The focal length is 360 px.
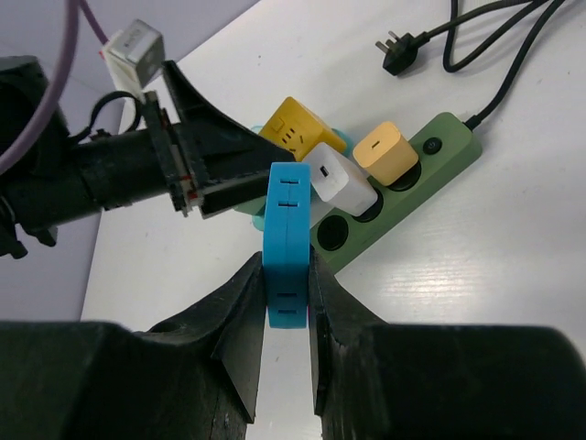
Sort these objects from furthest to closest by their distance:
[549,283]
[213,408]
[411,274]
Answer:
[411,274]
[549,283]
[213,408]

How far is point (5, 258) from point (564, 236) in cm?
86.3

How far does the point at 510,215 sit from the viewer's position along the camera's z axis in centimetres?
29.3

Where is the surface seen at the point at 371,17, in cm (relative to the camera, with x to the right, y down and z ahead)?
(8.9, -25.1, 44.8)

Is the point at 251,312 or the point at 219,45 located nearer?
the point at 251,312

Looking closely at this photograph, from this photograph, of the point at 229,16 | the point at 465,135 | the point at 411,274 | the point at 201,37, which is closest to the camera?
the point at 465,135

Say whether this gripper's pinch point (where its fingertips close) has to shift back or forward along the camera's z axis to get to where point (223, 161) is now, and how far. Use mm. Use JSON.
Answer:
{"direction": "forward", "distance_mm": 124}

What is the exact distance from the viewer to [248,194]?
0.365 metres

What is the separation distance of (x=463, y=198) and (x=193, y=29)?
2.026 ft

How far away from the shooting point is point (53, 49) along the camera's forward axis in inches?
29.31

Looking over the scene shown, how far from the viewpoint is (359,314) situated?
86 mm

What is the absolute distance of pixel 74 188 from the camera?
262 millimetres

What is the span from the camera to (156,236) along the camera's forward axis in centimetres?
63.5

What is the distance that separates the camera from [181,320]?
82 mm

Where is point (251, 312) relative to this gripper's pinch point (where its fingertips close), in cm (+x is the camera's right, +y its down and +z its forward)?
(-1.0, 1.1, -3.8)

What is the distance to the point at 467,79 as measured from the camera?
13.66 inches

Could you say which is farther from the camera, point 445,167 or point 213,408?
point 445,167

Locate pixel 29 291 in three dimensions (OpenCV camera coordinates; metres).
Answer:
(-0.528, 0.144, 0.694)

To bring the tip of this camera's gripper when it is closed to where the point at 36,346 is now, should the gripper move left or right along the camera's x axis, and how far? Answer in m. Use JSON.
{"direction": "left", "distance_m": 0.019}

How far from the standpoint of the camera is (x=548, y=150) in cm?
28.8

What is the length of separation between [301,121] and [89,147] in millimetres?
185

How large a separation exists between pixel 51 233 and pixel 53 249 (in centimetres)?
55.8

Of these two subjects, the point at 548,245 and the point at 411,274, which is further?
the point at 411,274

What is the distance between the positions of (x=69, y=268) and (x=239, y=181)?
0.673 metres

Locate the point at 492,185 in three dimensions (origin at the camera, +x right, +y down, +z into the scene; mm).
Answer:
(165, -28, 308)

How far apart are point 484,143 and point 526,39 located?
9.5cm

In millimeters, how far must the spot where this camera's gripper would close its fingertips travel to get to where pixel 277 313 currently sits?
25
